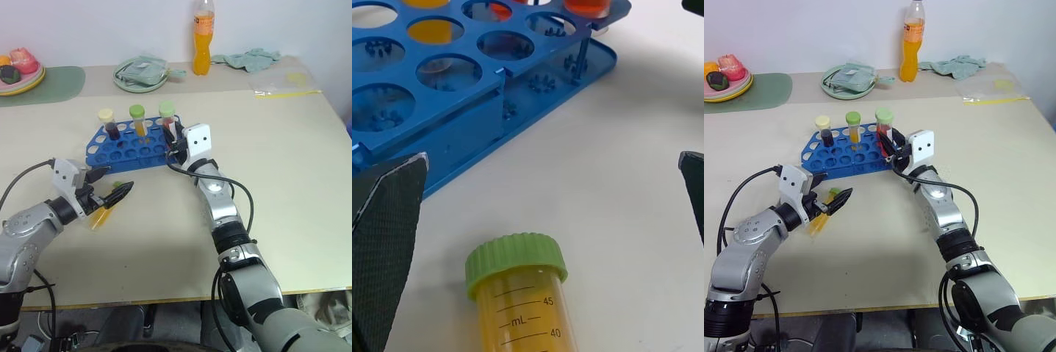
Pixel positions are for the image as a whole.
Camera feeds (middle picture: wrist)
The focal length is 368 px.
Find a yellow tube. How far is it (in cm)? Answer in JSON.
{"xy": [521, 302], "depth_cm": 12.3}
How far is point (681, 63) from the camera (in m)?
0.27
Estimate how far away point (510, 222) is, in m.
0.16
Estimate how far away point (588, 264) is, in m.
0.15
